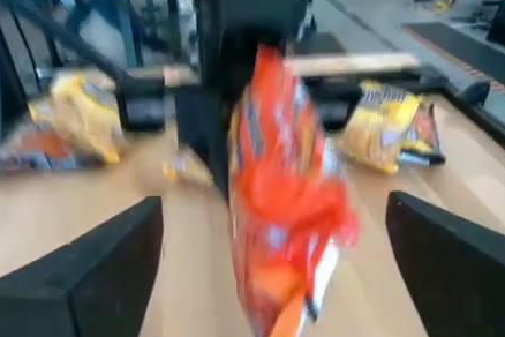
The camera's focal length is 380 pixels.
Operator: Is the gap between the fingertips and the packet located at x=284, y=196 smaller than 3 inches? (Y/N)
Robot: Y.
